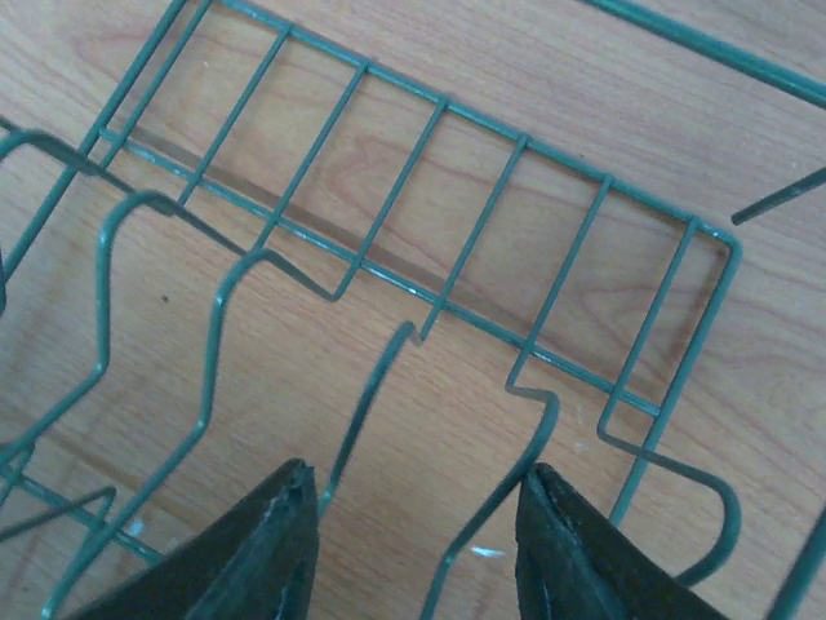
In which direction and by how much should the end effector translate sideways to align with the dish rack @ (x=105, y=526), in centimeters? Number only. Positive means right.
-10.5
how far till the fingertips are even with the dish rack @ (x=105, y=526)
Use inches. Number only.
1.7
